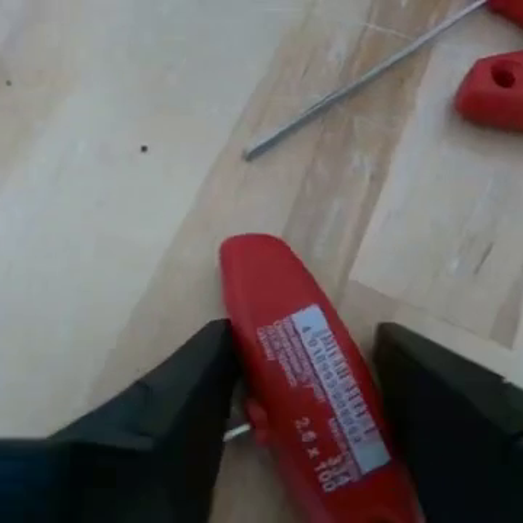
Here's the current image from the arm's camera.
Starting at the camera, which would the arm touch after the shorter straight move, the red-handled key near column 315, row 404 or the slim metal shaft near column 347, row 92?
the red-handled key
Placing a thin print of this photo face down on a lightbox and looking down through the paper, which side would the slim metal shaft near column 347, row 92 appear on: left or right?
left
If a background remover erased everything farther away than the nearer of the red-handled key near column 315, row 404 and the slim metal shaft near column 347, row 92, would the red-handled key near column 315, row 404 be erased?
no
